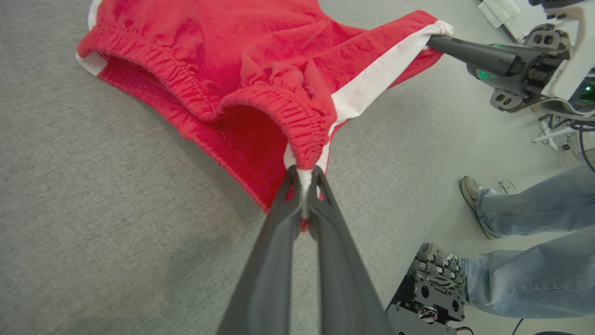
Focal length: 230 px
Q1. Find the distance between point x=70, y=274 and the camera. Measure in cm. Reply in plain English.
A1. Looking through the camera, point x=70, y=274 is about 11.9 cm away.

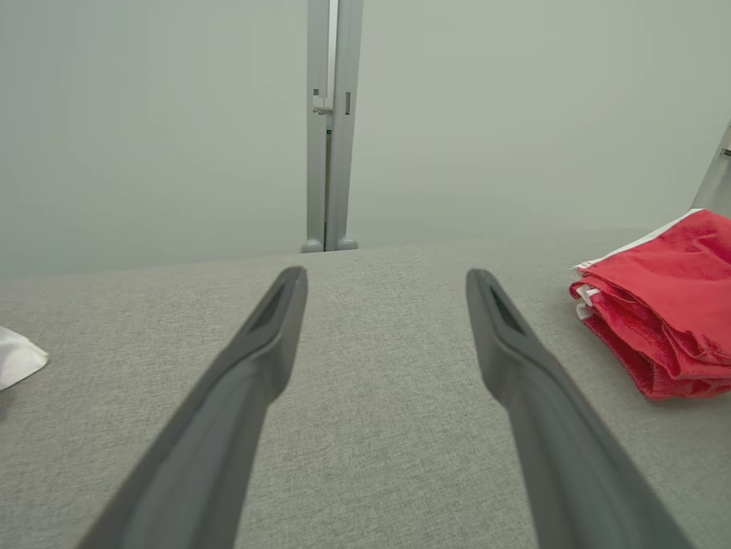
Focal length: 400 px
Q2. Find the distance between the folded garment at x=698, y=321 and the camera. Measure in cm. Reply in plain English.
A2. Looking through the camera, the folded garment at x=698, y=321 is about 26.5 cm away.

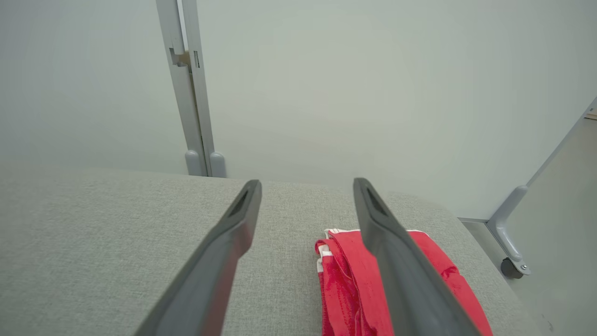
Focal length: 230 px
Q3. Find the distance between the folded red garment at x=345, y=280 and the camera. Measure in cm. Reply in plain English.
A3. Looking through the camera, the folded red garment at x=345, y=280 is about 20.1 cm away.

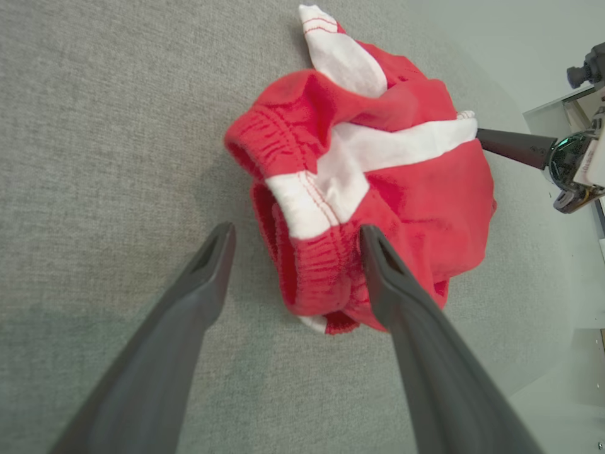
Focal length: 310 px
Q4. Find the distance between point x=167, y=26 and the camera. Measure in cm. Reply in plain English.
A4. Looking through the camera, point x=167, y=26 is about 14.0 cm away.

